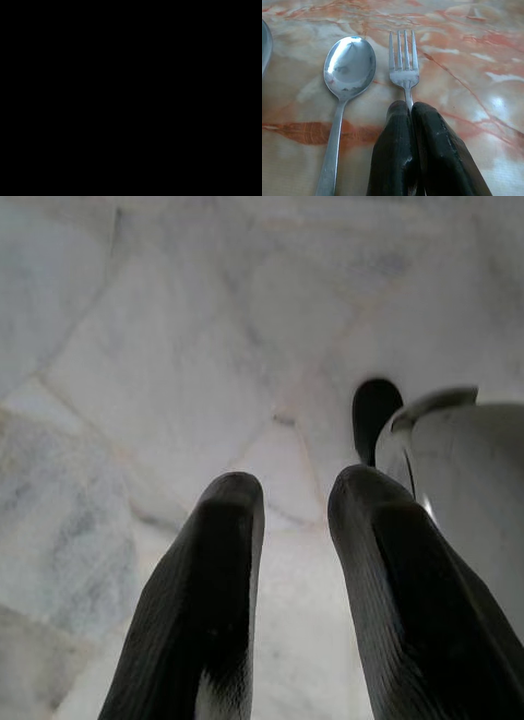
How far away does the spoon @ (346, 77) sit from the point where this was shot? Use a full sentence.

The spoon @ (346, 77) lies at roughly 0.134 meters from the camera.

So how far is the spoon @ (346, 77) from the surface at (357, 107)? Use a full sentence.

As the crow flies, the spoon @ (346, 77) to the surface at (357, 107) is 0.033 meters.

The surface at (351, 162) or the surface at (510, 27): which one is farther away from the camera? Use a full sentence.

Between the surface at (510, 27) and the surface at (351, 162), the one that lies farther from the camera is the surface at (510, 27).

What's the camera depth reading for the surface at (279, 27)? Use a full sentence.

The camera sees the surface at (279, 27) at a depth of 0.185 meters.

